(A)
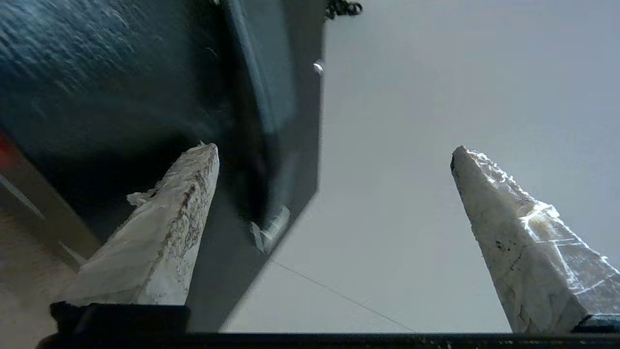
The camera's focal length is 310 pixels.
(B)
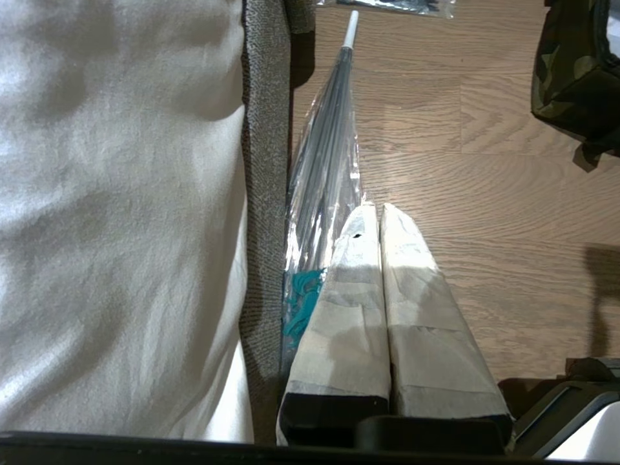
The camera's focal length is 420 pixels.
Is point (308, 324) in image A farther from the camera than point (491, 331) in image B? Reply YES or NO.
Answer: NO
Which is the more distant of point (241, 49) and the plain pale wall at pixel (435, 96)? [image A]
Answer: the plain pale wall at pixel (435, 96)
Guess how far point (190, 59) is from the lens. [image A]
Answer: about 10.3 cm
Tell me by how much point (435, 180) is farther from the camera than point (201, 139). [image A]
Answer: about 27.8 cm
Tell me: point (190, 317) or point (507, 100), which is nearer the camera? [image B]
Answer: point (190, 317)
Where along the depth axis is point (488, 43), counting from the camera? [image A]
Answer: about 35.5 cm
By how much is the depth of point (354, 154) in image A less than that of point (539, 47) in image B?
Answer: 21.3 cm
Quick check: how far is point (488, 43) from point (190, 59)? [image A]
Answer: about 37.0 cm
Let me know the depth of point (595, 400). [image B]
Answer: about 34.4 cm
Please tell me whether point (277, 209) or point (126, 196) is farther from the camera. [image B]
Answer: point (277, 209)
